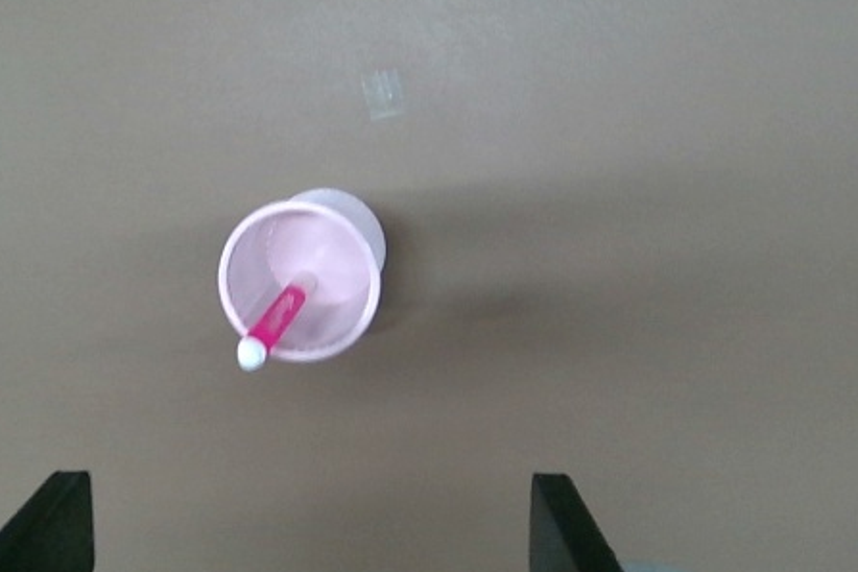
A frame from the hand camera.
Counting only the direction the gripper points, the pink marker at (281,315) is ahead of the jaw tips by 25.7 cm.
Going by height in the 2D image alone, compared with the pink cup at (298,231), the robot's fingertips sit lower.
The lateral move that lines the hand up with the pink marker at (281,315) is 3.5 cm to the left.
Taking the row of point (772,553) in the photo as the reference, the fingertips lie above it.
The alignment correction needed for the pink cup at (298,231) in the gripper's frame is 3.0 cm to the left and 2.2 cm up.
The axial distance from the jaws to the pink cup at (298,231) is 31.0 cm.
